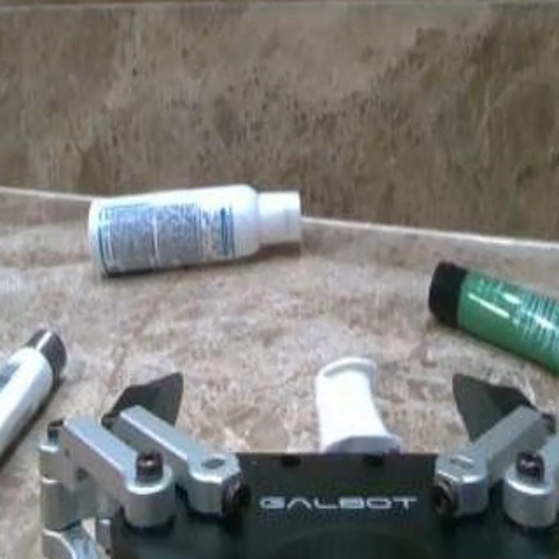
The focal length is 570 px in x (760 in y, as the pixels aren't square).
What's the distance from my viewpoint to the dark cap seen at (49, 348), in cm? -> Roughly 29 centimeters
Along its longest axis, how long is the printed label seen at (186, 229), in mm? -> Roughly 85 millimeters
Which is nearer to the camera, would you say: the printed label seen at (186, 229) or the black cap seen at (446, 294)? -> The black cap
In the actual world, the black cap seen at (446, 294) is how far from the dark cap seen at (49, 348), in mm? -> Roughly 209 millimeters
